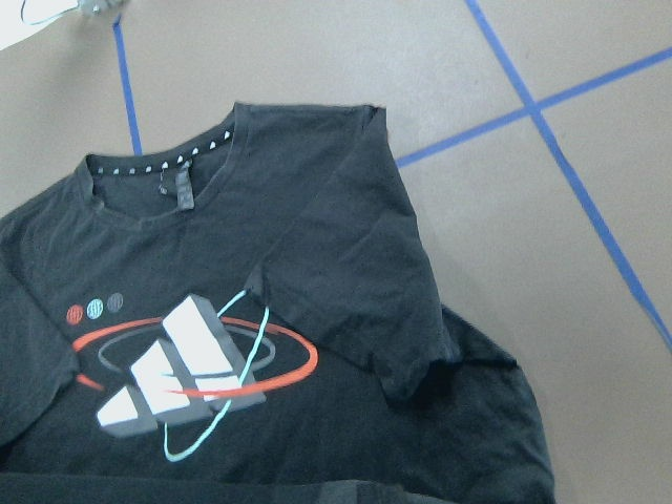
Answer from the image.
Q1. the surface at (582, 125) further than 0.2 m from cam
Yes or no?
A1. yes

Q2. What's the z-distance of the surface at (201, 250) from the camera, in m? Round it.
A2. From where the picture was taken, the surface at (201, 250) is about 0.48 m away.

Q3. From the camera, how far is the surface at (540, 465), in m? Round it.
A3. The camera is separated from the surface at (540, 465) by 0.36 m.

Q4. Say the depth of the surface at (429, 51). [m] Round it.
A4. Relative to the camera, the surface at (429, 51) sits at a depth of 0.51 m.

Q5. Report the depth value at the surface at (107, 405). [m] Round it.
A5. The surface at (107, 405) sits 0.45 m from the camera.

Q6. Please tell me the depth of the surface at (278, 467) as seen from the camera. [m] Round it.
A6. The depth of the surface at (278, 467) is 0.40 m.

Q7. What's the camera's distance to the surface at (422, 483), in m? Round it.
A7. The scene depth at the surface at (422, 483) is 0.37 m.

